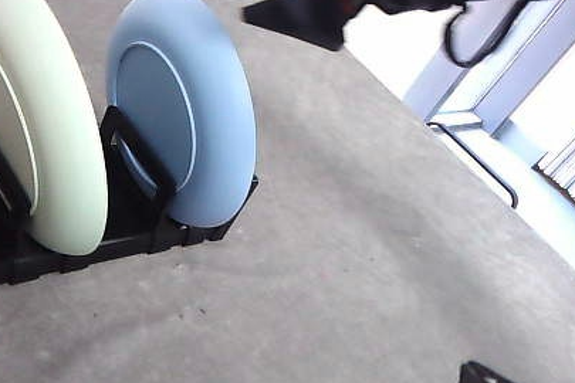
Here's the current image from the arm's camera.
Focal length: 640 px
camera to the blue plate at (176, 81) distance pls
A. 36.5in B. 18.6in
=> B. 18.6in
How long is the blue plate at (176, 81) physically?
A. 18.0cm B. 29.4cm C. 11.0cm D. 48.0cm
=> A. 18.0cm
